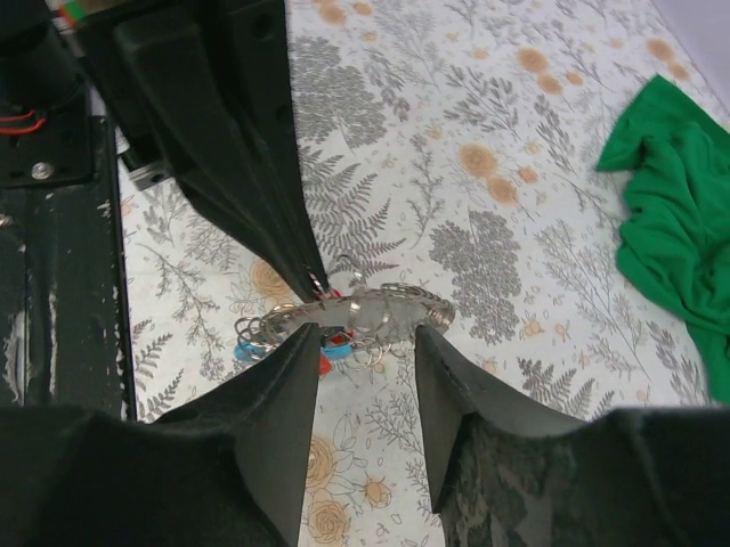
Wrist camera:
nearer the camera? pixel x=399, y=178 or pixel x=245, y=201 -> Pixel x=245, y=201
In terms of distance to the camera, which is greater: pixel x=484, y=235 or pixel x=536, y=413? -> Pixel x=484, y=235
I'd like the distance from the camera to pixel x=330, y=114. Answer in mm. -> 443 mm
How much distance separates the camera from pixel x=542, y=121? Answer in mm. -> 490 mm
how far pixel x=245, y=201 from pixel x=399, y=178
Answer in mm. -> 276 mm
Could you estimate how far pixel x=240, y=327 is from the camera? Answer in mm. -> 345 mm
